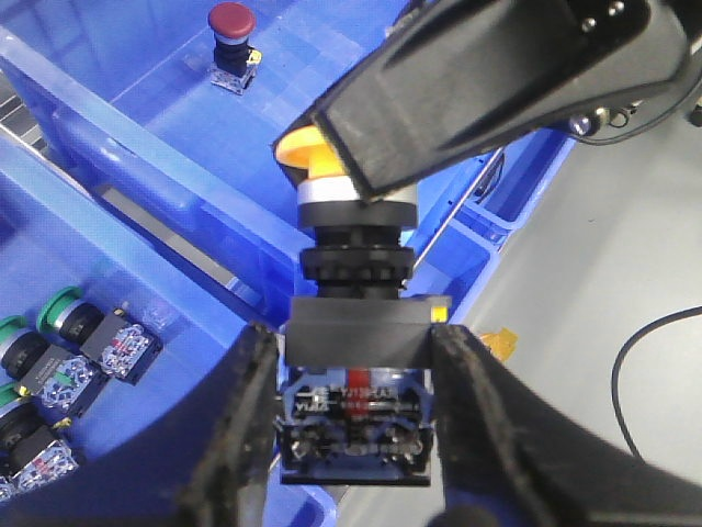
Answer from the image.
[request] In this picture, how far from the camera is pixel <518, 298>?
[reply] Roughly 54.5 inches
[request] Give the depth of pixel <298, 316> relative to the camera.
[reply] Roughly 4.5 inches
[request] Range to pixel <324, 262>?
[reply] Roughly 4.7 inches
[request] From where this photo was taken, how far away is pixel <339, 286>?
[reply] Roughly 4.8 inches
[request] How much depth separates pixel <34, 477> from pixel <149, 23>?
[reply] Roughly 6.7 inches
[request] Depth to pixel <91, 504>, please.
[reply] Roughly 2.1 inches
[request] How far are pixel <324, 262> and pixel <91, 504> from each other?
[reply] Roughly 2.8 inches
